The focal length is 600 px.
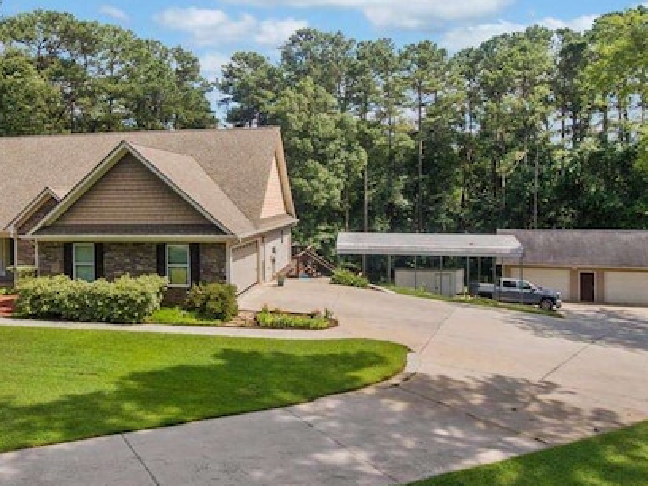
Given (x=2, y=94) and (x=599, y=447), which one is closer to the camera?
(x=599, y=447)

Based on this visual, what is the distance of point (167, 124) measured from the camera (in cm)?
5269

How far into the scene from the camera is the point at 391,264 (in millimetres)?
38461

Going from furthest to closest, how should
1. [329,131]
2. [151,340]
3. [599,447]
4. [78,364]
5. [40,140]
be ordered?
[329,131] > [40,140] > [151,340] > [78,364] > [599,447]

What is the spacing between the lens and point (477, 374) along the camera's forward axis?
517 inches

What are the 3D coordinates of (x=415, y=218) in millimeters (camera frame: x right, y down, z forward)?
(7326, -2067, 49809)

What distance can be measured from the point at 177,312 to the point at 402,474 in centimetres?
1166

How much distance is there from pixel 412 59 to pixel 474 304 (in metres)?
30.5

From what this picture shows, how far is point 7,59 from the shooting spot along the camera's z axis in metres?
45.3

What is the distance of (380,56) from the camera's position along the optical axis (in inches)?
2046

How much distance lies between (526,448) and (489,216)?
134ft

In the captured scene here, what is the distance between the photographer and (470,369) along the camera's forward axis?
532 inches

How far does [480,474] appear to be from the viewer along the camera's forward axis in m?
7.79

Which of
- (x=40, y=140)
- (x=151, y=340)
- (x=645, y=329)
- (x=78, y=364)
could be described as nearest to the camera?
(x=78, y=364)

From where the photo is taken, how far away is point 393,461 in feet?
26.5

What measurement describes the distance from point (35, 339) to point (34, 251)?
10.1 metres

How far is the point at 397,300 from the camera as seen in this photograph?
22.9m

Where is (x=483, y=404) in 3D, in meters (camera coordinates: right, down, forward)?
(2.77, 2.82, 11.02)

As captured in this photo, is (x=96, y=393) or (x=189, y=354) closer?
(x=96, y=393)

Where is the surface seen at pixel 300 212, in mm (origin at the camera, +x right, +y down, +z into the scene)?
(-1715, -2259, 43030)

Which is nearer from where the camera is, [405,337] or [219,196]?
[405,337]

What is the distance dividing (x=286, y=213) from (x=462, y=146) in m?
24.5

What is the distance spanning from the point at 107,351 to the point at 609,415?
32.9 feet
